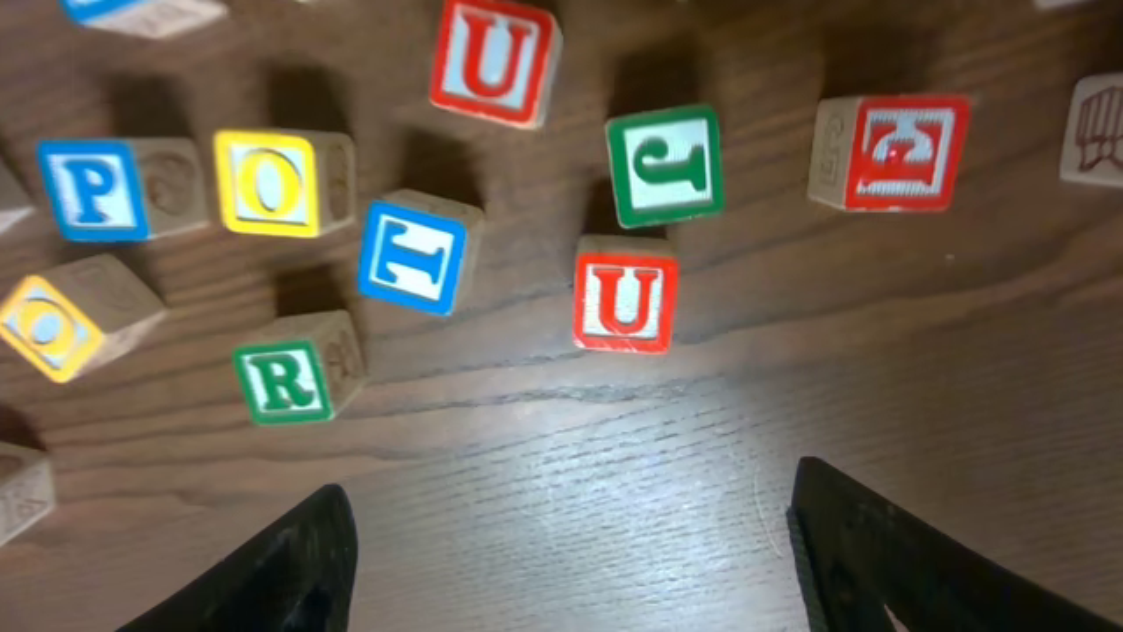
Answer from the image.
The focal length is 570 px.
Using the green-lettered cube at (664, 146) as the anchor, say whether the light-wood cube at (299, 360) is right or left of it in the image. Left
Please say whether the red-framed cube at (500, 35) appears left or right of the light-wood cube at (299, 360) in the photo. Right
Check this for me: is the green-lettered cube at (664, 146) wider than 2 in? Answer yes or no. No
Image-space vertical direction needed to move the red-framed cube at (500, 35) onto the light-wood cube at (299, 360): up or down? Down
